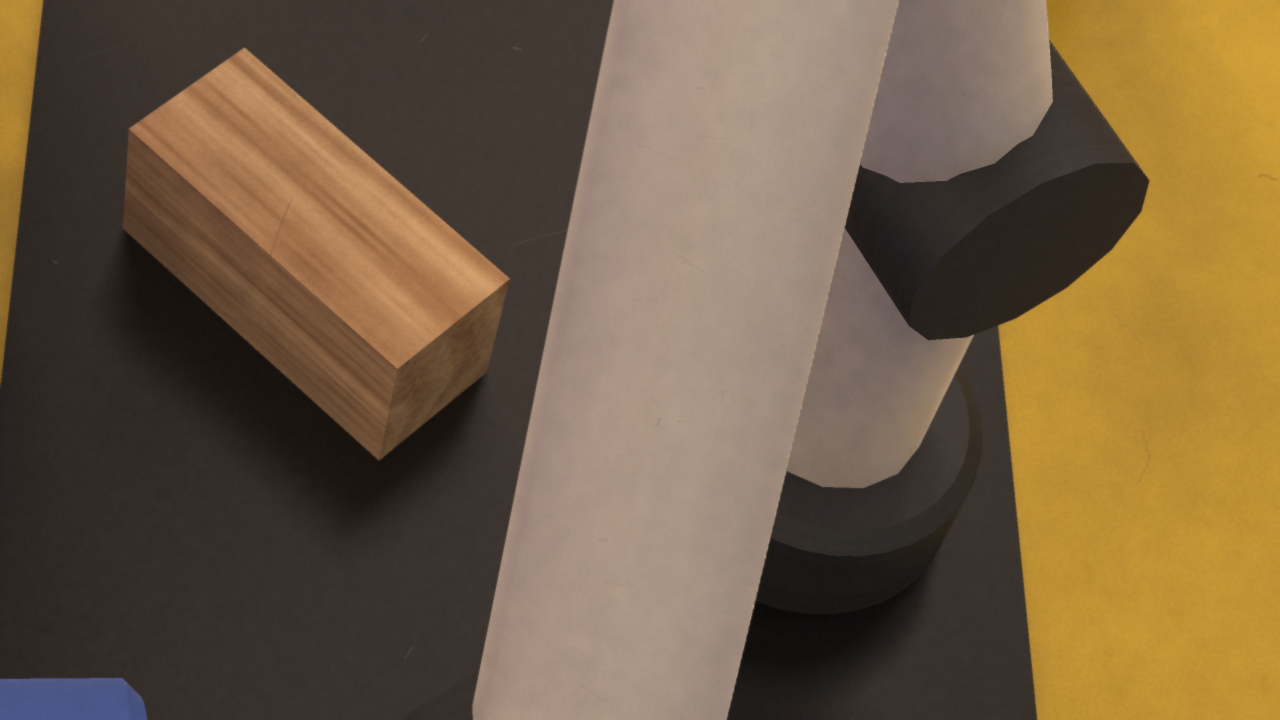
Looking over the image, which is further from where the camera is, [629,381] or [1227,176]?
[1227,176]

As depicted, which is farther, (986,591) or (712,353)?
(986,591)

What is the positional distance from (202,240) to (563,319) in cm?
24.3

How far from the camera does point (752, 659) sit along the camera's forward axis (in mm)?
677

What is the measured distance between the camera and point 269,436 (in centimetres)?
68.6

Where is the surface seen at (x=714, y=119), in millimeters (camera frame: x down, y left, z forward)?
(-34, -11, 431)

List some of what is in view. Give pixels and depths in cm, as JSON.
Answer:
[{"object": "block", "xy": [311, 251], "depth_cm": 66.7}]

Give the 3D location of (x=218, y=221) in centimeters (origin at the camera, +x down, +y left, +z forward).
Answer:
(-3.1, 9.3, 67.3)

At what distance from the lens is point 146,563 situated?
26.11 inches

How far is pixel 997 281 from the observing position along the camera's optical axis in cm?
58.3

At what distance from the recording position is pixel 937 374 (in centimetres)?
63.1

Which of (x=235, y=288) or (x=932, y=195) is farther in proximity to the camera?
(x=235, y=288)

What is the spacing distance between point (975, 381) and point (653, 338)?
293mm

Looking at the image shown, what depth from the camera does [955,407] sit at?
680 millimetres

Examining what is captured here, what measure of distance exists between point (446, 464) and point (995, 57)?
0.210 m

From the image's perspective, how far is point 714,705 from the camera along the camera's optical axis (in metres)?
0.479

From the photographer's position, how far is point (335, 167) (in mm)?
681

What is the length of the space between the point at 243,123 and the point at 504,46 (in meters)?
0.096
